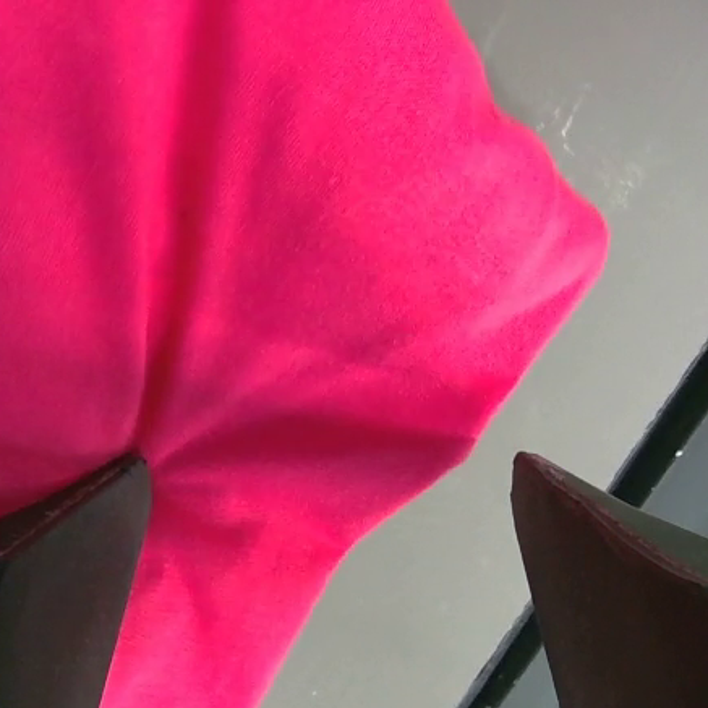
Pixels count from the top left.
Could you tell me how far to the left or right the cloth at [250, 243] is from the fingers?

1.7cm left.

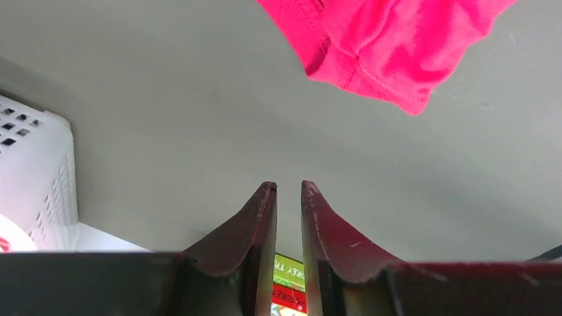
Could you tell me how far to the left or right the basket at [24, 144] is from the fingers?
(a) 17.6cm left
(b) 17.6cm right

a

